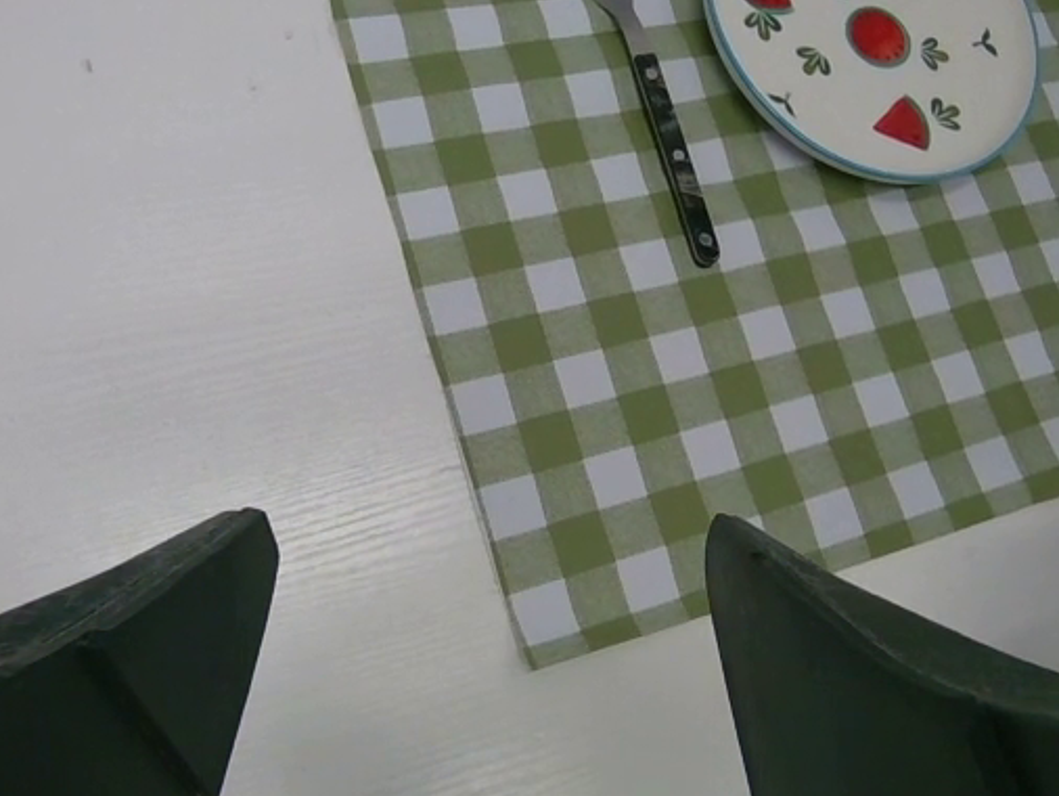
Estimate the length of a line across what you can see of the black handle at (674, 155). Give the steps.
Real span ≈ 11.6 cm
Edge pixels: (642, 56), (710, 265)
Apparent span = sqrt((710 - 642)^2 + (265 - 56)^2) = 220 px
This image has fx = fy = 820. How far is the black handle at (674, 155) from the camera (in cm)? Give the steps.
Depth = focal length * real span / apparent span = 820 * 11.6 / 220 = 43.2 cm
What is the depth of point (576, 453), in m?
0.374
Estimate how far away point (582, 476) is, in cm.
37.2
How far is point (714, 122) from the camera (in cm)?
43.1
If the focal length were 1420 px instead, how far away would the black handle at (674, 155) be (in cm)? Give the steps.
Depth = focal length * real span / apparent span = 1420 * 11.6 / 220 = 74.9 cm
